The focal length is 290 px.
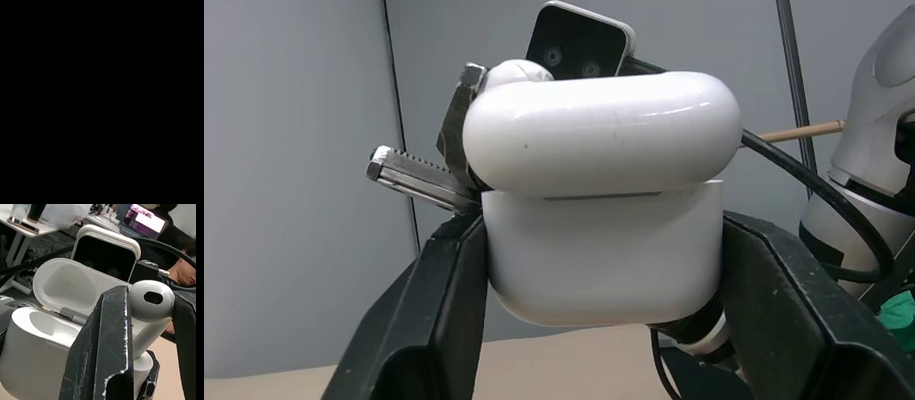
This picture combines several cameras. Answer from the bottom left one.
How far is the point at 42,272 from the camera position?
173mm

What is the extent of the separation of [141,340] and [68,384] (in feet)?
0.208

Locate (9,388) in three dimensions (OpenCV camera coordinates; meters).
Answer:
(-0.041, 0.041, 0.144)

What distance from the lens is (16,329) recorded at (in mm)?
135

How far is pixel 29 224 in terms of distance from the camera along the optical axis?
1707 millimetres

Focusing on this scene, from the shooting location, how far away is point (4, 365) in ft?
0.462

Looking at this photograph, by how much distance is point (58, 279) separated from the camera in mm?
179

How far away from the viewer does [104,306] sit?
0.078m

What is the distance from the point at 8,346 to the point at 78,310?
0.048m

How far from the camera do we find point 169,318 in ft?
0.329

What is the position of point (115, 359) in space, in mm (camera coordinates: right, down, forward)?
(4, 12, 62)

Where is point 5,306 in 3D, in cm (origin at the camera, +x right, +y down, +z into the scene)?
(-8.5, 0.4, 27.8)

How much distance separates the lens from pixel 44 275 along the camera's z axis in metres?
0.174

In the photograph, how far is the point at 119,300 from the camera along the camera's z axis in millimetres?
79
